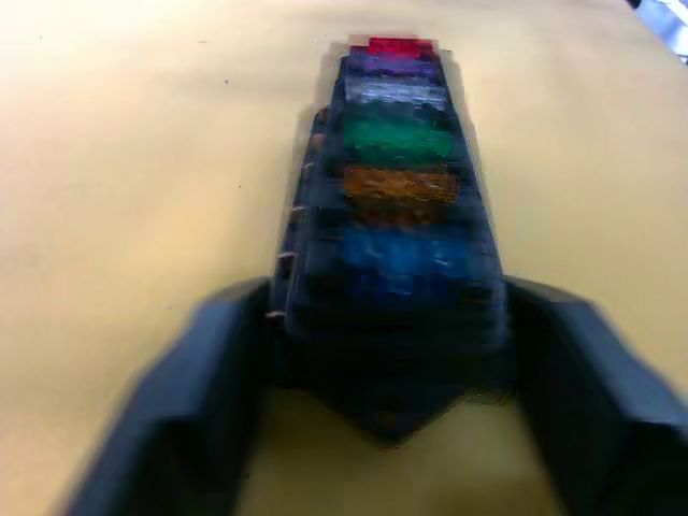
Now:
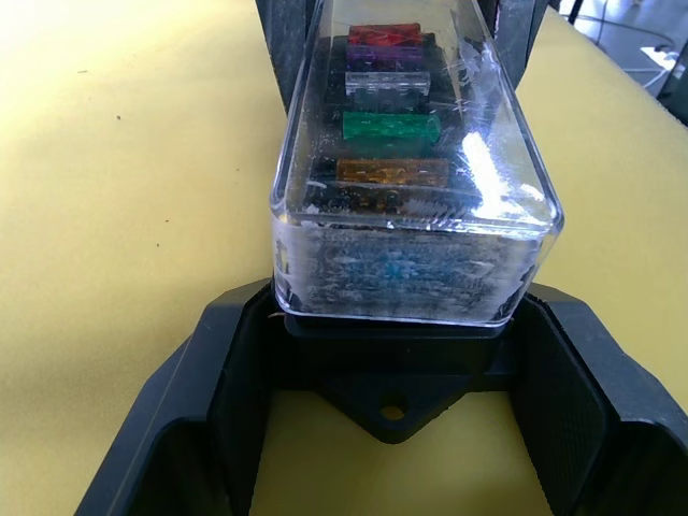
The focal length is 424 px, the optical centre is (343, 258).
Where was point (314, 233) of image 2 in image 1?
moved
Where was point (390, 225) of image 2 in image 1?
moved
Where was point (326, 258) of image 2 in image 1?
moved
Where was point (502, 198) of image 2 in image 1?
moved
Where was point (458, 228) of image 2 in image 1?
moved
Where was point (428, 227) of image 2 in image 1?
moved
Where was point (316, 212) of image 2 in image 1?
moved
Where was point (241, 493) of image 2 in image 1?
on the gripper
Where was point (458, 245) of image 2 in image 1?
moved
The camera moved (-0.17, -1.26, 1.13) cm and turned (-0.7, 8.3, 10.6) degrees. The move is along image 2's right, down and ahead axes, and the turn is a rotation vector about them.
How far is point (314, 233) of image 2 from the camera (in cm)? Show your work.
Match in image 1: it moved, so can't triangulate
Estimated depth ≈ 6.1 cm
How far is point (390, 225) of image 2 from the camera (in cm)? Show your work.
Match in image 1: it moved, so can't triangulate
Estimated depth ≈ 6.2 cm
